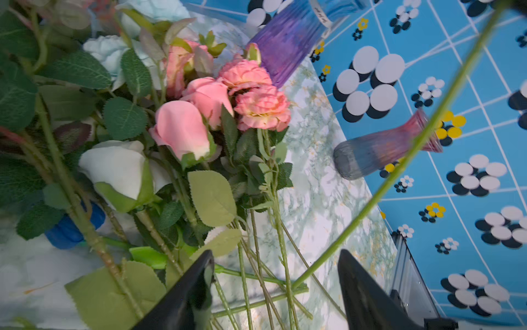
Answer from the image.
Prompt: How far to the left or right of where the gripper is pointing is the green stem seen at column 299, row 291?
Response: Right: 4.3 cm.

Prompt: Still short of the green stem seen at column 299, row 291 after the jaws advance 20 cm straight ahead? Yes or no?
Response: No.

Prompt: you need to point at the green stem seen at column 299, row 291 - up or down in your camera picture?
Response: Down.

